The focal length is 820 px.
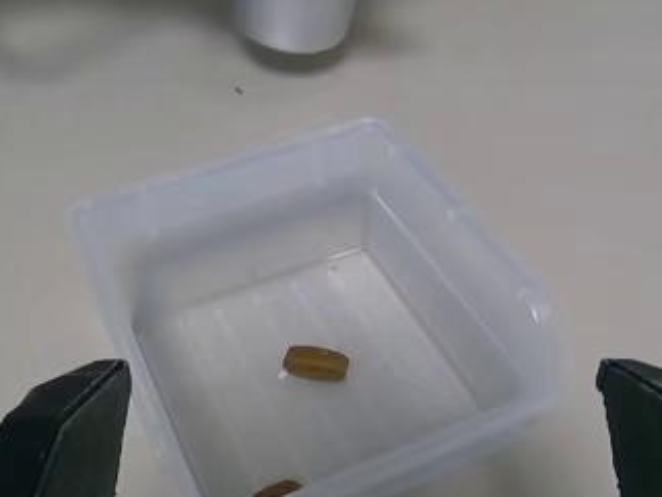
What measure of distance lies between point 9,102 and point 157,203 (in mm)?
147

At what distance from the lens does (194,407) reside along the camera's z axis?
0.229 meters

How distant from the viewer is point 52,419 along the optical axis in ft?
0.313

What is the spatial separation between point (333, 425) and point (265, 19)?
193 mm

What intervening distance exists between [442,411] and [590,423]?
4.1cm

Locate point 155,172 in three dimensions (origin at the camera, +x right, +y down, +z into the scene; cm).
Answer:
(-6.6, -2.8, 31.1)

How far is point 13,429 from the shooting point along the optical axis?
9.3 cm

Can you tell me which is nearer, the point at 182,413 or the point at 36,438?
the point at 36,438

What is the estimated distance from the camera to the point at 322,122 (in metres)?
0.340

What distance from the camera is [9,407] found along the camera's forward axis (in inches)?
8.91

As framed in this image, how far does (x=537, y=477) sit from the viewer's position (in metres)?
0.211

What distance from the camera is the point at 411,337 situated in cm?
25.0

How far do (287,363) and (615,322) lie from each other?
0.101 metres

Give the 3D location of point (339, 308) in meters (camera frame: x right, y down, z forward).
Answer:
(0.003, 0.019, 0.257)

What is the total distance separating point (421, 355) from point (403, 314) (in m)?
0.019

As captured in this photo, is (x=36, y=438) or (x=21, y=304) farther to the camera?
(x=21, y=304)

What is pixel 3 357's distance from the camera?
0.240 metres

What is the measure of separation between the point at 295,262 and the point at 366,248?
2.5 cm

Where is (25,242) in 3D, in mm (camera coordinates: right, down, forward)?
(-106, -2, 282)

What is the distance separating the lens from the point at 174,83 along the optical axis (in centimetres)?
35.9
